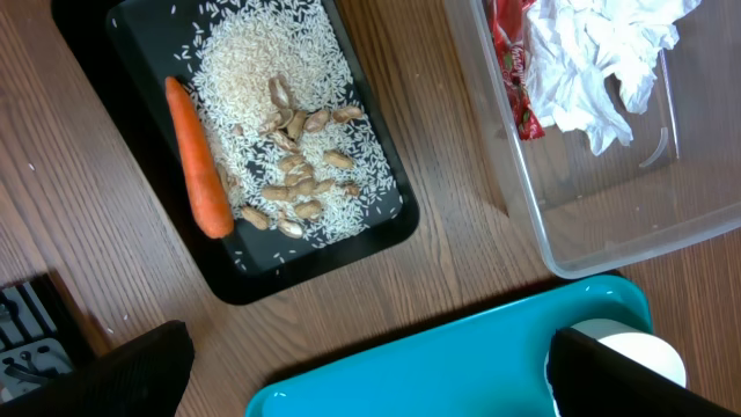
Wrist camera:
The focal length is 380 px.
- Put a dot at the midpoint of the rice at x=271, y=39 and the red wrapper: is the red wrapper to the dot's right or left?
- Right.
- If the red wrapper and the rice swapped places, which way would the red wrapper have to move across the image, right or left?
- Left.
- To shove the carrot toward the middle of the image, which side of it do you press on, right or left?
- Left.
